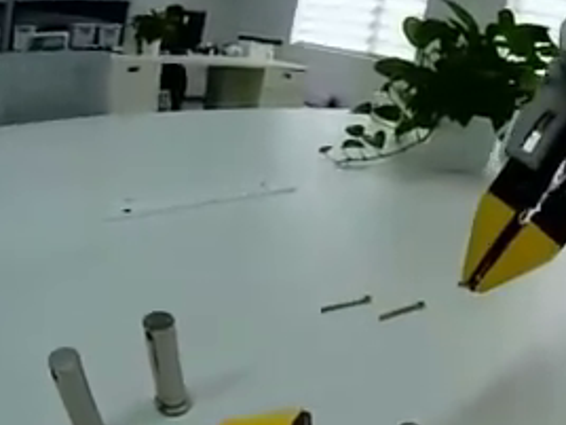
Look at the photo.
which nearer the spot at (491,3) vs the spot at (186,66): The spot at (491,3)
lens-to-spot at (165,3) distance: 5.0 meters
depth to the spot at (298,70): 3.5 meters
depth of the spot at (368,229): 0.6 meters
